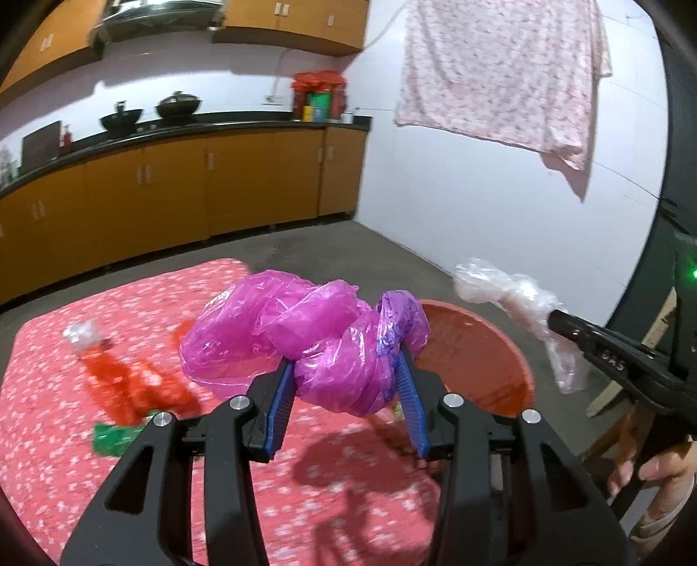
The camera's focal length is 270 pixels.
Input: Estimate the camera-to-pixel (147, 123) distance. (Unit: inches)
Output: 44 inches.
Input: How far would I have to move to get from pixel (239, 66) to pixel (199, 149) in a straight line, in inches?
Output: 36 inches.
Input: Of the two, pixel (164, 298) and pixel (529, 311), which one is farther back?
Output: Pixel (164, 298).
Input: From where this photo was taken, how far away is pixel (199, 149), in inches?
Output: 47 inches.
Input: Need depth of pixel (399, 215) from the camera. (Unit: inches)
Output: 70 inches.
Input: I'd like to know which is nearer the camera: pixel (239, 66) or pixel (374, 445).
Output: Pixel (374, 445).
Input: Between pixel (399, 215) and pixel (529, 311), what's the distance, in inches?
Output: 65 inches.
